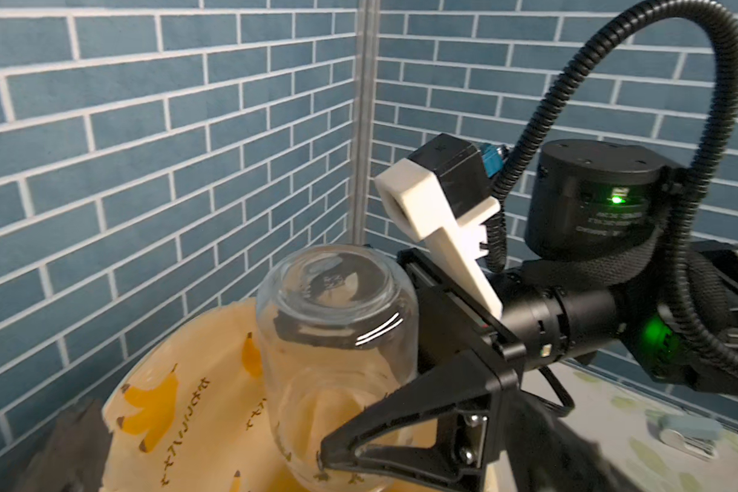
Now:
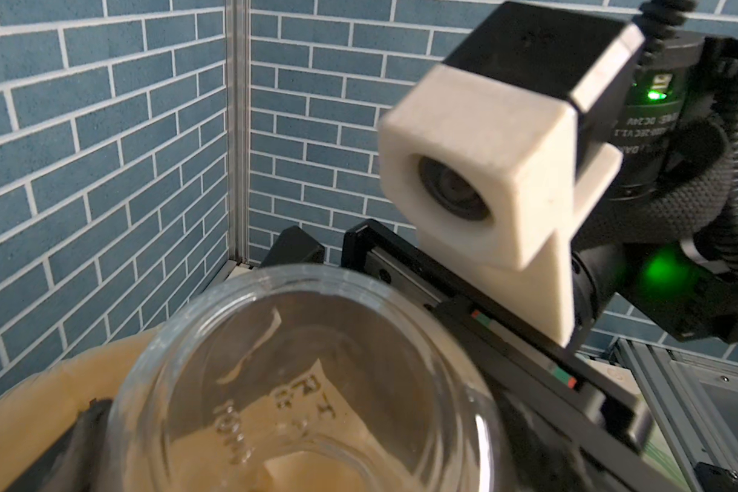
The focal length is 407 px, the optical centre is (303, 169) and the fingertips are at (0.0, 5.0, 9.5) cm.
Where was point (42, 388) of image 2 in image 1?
[217, 316]
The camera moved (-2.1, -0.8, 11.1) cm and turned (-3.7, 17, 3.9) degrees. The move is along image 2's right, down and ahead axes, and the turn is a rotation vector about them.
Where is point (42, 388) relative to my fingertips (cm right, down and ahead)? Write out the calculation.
Same point in image 1: (217, 316)
Lens distortion: small
Without the rotation = (217, 316) rotated by (3.7, -17, -3.9) degrees = (93, 312)
Shift in y = 312 − 388 = -76 px
Pixels from centre = 312 − 169 = 143 px
Depth = (focal length × move down − pixels from centre × move ahead) / shift = (407 × (-0.8) − 143 × 11.1) / (-76) = (-325.6 − 1587.3) / (-76) = -1912.9 / (-76) = 25.2 cm
Right of the camera ≈ -16.2 cm
Down from the camera ≈ 12.6 cm
From the fingertips = (right, down, depth) − fingertips = (-16.2, 12.6, 25.2) − (0.0, 5.0, 9.5) = (-16.2, 7.6, 15.7) cm
If I closed now, would that point be between the fingertips? no
